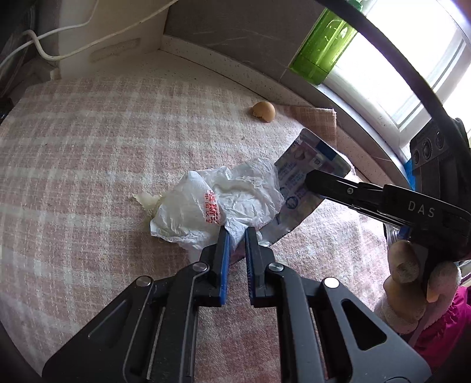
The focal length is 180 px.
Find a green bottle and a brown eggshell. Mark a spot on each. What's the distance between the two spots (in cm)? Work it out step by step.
Green bottle: at (321, 50), depth ≈ 28.4 cm
Brown eggshell: at (263, 111), depth ≈ 28.1 cm
Difference across the image ≈ 22.7 cm
Depth difference = 28.4 - 28.1 = 0.3 cm
Distance = √(difference across the image² + depth difference²) = √(22.7² + 0.3²) = 22.7 cm
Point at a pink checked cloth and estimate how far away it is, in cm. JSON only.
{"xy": [88, 153], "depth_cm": 14.6}
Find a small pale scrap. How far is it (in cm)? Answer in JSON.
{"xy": [147, 200], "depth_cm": 15.2}
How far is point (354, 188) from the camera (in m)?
0.12
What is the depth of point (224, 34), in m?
0.29
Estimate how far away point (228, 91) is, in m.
0.29
